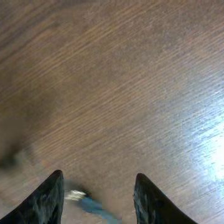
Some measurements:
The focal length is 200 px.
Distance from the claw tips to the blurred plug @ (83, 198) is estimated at 4.3 in.
